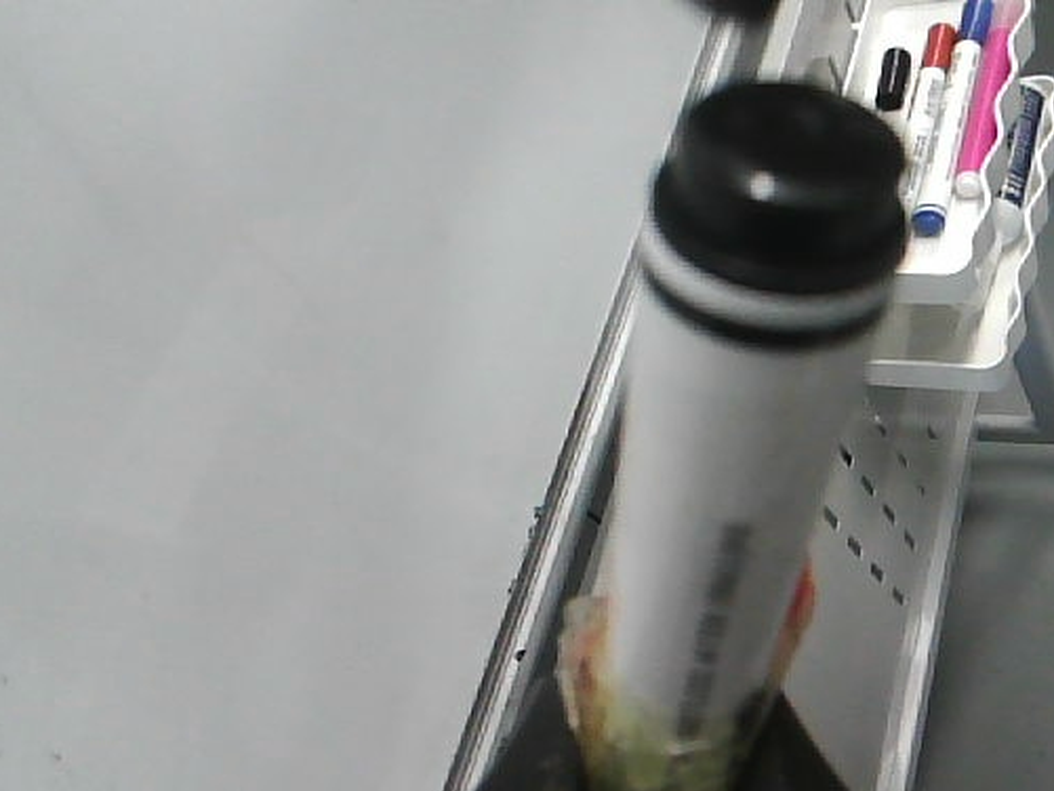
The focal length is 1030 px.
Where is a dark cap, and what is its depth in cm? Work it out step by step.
Pixel: (775, 194)
Edge pixels: (655, 188), (895, 188)
Apparent span = 895 − 655 = 240 px
Actual span ≈ 1.3 cm
Depth = focal length × actual span ÷ apparent span = 1030 × 1.3 ÷ 240 = 5.6 cm
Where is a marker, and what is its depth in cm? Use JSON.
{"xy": [939, 177], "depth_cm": 51.6}
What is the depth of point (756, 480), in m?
0.063
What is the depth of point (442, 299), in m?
0.296
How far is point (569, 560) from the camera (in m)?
0.351
